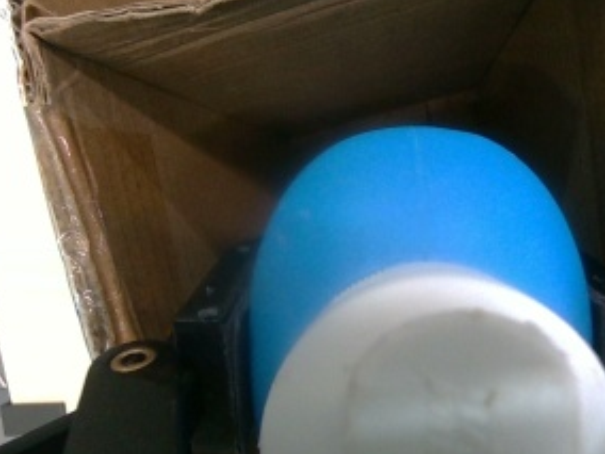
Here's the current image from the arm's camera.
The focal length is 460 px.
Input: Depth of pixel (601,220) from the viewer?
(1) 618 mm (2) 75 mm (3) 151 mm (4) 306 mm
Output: (2)
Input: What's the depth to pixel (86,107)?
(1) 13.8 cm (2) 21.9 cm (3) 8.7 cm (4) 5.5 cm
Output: (3)
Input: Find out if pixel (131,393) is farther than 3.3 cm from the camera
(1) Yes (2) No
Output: (1)
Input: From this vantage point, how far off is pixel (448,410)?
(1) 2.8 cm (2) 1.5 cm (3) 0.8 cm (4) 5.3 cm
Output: (4)
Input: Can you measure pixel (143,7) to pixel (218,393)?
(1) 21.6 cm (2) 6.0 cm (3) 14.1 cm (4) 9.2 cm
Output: (2)
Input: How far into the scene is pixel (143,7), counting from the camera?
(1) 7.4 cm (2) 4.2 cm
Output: (1)
